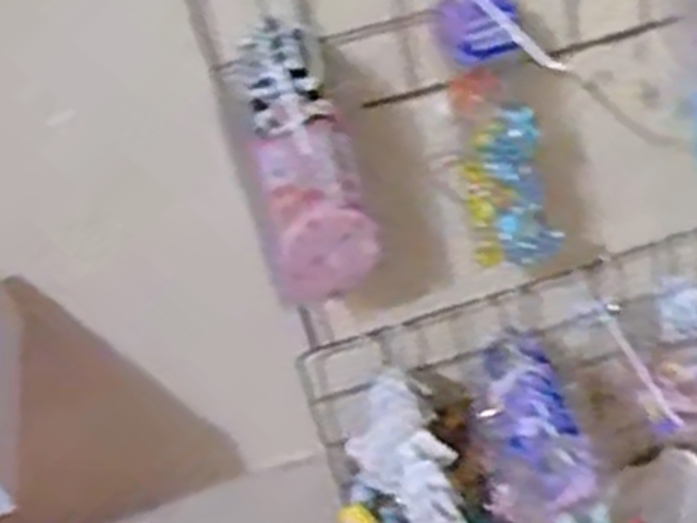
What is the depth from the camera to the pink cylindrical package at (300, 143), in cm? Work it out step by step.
Opposite edges: (274, 15), (336, 297)
Real size across the view: about 17.7 cm
Size in pixels = sqrt((336 - 274)^2 + (297 - 15)^2) = 289 px
Focal length: about 1060 px
Distance from the camera = focal length * real size / size in pixels = 1060 * 17.7 / 289 = 64.9 cm
